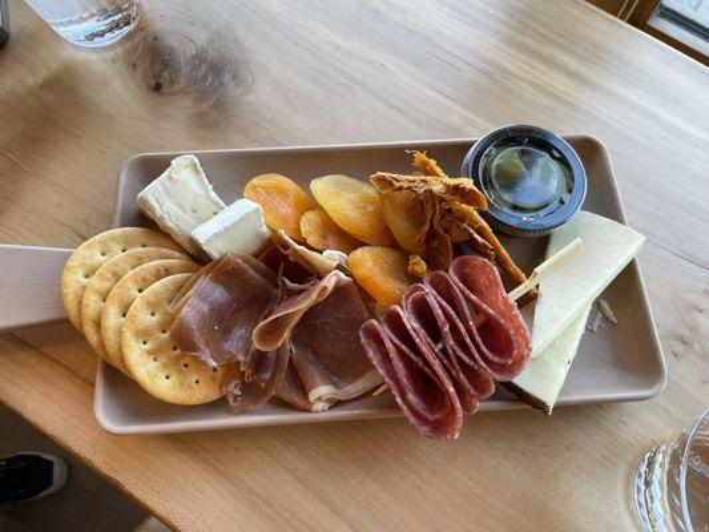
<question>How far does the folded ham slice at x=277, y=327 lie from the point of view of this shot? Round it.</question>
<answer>Approx. 18 inches.</answer>
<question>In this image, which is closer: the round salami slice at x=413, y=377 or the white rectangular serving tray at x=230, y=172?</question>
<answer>The round salami slice.</answer>
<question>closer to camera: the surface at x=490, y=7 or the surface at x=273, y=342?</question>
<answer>The surface at x=273, y=342.</answer>
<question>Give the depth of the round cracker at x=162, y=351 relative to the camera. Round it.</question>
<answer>Approx. 18 inches.</answer>
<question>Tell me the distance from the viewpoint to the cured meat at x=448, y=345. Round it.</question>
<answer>Approx. 17 inches.</answer>
